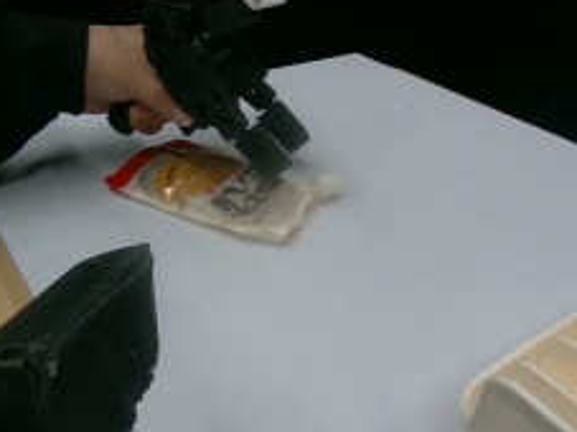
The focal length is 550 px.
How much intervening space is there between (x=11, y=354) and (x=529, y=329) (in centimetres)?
31.4

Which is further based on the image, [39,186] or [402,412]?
[39,186]

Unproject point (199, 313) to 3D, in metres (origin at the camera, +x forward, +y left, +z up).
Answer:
(0.327, 0.052, -0.058)

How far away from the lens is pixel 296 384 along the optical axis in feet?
0.925

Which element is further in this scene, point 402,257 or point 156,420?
point 402,257

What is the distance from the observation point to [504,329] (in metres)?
0.318

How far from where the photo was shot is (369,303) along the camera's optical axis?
1.103ft

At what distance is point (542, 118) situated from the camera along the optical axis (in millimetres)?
1603

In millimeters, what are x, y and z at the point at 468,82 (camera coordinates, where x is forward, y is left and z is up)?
(1706, -561, 412)

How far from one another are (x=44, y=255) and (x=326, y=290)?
188mm

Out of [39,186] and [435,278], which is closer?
[435,278]

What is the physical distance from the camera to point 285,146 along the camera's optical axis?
44.4 centimetres

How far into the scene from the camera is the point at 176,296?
0.341 metres

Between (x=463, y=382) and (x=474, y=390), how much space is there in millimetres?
70

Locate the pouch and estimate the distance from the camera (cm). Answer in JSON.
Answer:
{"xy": [217, 189], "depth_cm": 41.5}

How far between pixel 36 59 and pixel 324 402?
0.305 metres

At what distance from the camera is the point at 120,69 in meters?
0.410

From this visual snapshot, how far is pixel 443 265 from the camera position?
1.216 feet
